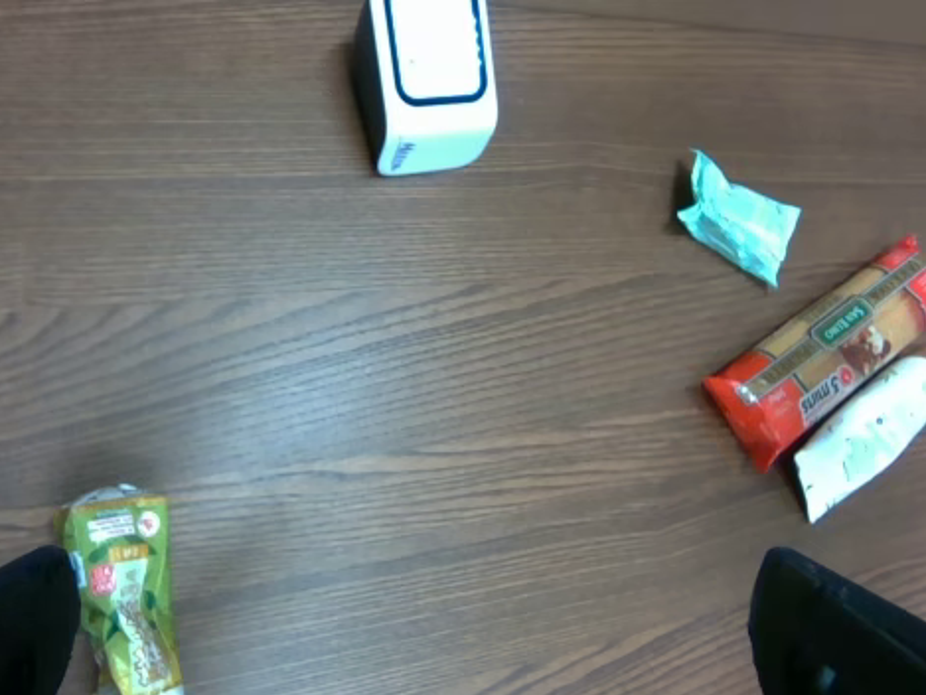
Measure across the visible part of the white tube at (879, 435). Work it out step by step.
True span ≈ 6.3 cm
Opposite edges: (847, 404), (898, 454)
Apparent span = sqrt((898 - 847)^2 + (454 - 404)^2) = 71 px
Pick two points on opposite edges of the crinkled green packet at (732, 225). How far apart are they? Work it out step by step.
True span ≈ 6.4 cm
Opposite edges: (717, 252), (751, 192)
Apparent span = sqrt((751 - 717)^2 + (252 - 192)^2) = 69 px
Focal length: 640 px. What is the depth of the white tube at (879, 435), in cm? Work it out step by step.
Distance = focal length * true span / apparent span = 640 * 6.3 / 71 = 56.8 cm
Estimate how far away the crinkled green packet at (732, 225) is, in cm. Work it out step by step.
Distance = focal length * true span / apparent span = 640 * 6.4 / 69 = 59.4 cm
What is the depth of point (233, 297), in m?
0.448
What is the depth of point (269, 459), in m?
0.433
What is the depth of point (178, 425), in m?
0.420
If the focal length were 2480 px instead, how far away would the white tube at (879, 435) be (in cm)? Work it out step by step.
Distance = focal length * true span / apparent span = 2480 * 6.3 / 71 = 220.1 cm
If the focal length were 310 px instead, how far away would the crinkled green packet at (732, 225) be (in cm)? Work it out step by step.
Distance = focal length * true span / apparent span = 310 * 6.4 / 69 = 28.8 cm
